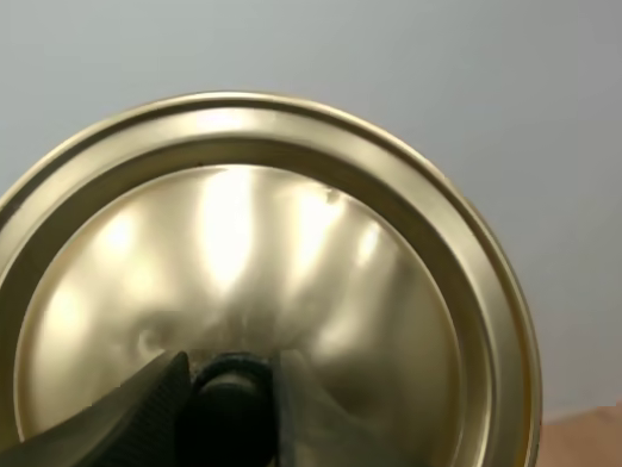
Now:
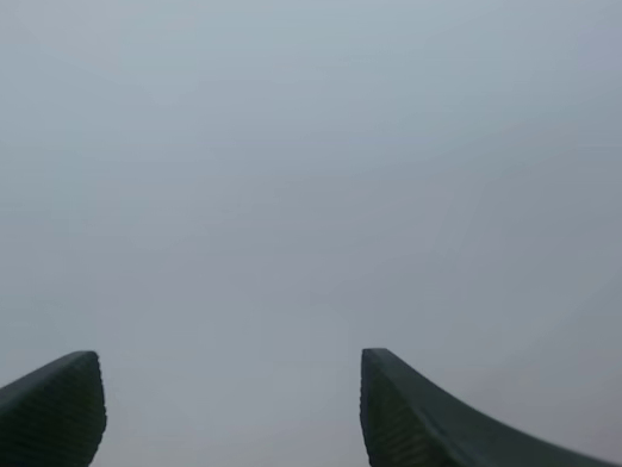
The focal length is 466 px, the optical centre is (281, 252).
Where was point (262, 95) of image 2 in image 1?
[264, 4]
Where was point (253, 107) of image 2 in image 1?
[259, 18]
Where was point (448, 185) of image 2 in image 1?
[459, 38]
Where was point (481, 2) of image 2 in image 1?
out of view
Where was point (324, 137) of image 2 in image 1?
[329, 26]
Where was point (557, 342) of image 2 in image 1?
[614, 170]
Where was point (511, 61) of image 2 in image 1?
out of view
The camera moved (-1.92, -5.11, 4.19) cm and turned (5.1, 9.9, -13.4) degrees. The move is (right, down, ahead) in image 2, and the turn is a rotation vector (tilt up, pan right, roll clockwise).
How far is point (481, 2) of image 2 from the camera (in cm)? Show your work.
Match in image 1: out of view, so can't triangulate
Estimated depth ≈ 29.3 cm
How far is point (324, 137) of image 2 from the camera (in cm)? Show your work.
Match in image 1: (329, 26)
Lens distortion: small
Corrected for the turn = (329, 26) rotated by (-5.1, -9.9, 13.4) degrees = (293, 84)
Parallax in y = 84 - 137 = -53 px
Pixels from centre = 84 - 252 = -168 px
Depth = (focal length × move down - pixels from centre × move ahead) / parallax = (466 × (-5.11) - (-168) × 4.19) / (-53) = (-2381.26 - (-703.92)) / (-53) = -1677.34 / (-53) = 31.6 cm
